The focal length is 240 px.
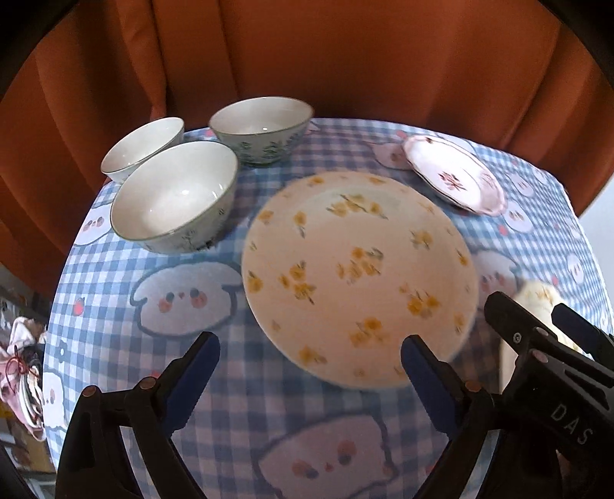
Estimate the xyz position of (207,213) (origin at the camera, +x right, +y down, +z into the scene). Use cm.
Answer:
(-7.2, -3.8, 15.2)

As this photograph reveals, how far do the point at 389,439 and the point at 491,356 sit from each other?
0.436ft

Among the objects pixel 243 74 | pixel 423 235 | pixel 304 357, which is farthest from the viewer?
pixel 243 74

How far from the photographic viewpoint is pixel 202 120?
1.058 ft

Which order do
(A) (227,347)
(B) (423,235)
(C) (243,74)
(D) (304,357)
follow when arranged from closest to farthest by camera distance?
1. (D) (304,357)
2. (A) (227,347)
3. (B) (423,235)
4. (C) (243,74)

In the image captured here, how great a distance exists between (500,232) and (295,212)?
0.294 meters

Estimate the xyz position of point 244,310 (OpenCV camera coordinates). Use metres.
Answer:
(-0.055, 0.035, 0.191)

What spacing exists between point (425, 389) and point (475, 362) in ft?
0.496

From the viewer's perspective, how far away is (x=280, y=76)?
280 mm

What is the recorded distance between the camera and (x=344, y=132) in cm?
34.3

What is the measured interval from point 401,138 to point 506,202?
0.730ft

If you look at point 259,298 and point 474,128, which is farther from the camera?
point 474,128

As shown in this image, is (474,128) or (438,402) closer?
(438,402)

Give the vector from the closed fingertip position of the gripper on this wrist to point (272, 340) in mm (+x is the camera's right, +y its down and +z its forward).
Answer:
(-24, 12, 17)

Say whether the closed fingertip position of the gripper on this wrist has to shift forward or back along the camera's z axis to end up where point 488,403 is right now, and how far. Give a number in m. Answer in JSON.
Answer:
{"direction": "back", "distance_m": 0.078}

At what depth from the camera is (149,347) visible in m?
0.167

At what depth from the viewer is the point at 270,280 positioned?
0.170 meters

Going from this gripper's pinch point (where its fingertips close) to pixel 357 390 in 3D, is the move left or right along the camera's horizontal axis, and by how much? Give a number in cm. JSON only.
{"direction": "right", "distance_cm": 3.7}

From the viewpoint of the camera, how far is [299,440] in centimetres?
14.2

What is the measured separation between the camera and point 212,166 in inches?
7.79

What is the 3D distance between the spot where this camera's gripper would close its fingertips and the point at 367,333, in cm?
6.2

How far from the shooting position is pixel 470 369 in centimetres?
16.9

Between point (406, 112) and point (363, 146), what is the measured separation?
15.2 cm

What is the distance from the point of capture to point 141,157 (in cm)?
25.0

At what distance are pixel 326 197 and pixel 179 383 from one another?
199mm

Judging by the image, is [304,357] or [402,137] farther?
[402,137]

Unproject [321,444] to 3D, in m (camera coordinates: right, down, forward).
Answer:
(0.009, 0.132, 0.141)
